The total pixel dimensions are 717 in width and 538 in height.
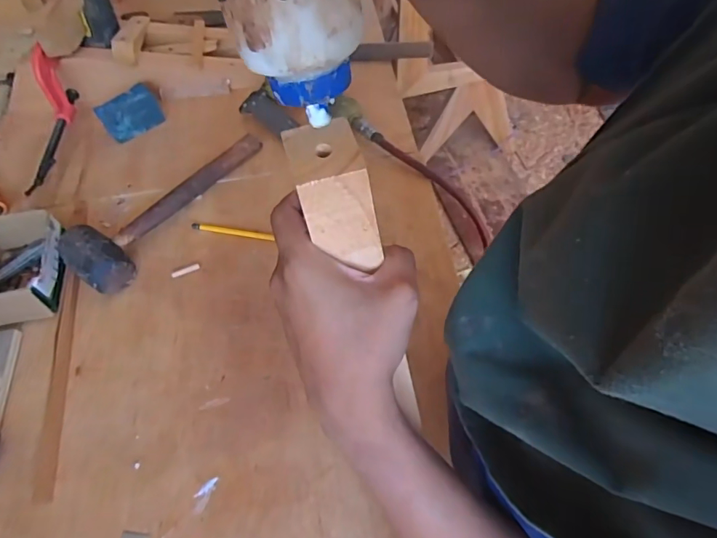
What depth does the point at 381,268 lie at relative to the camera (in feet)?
0.956

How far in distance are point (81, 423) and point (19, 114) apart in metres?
0.593

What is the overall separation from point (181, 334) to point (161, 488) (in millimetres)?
179

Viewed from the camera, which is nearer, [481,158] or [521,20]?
[521,20]

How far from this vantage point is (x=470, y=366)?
0.896ft

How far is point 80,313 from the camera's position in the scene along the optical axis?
61.2cm

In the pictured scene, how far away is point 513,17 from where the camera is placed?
0.292m

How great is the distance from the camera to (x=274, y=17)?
18.9 cm

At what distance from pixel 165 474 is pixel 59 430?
142 mm

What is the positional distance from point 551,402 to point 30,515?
54.4 cm

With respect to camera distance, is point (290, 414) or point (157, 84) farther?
point (157, 84)

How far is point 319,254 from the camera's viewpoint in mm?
281

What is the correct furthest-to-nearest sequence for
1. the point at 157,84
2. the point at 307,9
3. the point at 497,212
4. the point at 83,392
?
the point at 497,212, the point at 157,84, the point at 83,392, the point at 307,9

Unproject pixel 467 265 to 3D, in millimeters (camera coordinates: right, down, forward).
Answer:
(355, -13, 1532)

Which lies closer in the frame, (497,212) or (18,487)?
(18,487)

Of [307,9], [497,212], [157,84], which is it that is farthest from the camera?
[497,212]

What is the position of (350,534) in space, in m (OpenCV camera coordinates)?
(-0.008, 0.270, 0.479)

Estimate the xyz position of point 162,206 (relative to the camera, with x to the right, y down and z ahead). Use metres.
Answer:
(-0.279, -0.089, 0.669)

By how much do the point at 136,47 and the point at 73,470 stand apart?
643mm

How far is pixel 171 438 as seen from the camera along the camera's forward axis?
1.764 feet

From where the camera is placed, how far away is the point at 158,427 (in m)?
0.545

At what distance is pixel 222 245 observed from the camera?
2.182 ft

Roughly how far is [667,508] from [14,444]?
2.059 ft
